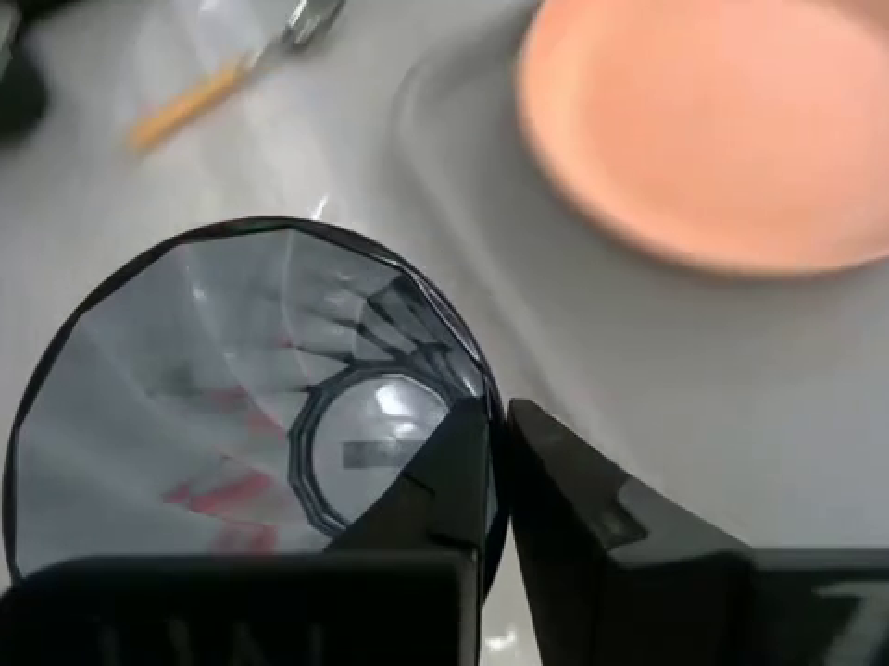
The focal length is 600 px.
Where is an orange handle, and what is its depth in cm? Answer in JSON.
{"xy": [202, 98], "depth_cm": 43.1}
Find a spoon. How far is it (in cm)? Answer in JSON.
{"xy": [145, 132], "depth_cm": 43.2}
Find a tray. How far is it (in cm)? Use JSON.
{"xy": [823, 406], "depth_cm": 27.5}
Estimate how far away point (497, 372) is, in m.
0.31
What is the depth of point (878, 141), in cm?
31.3
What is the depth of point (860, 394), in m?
0.27
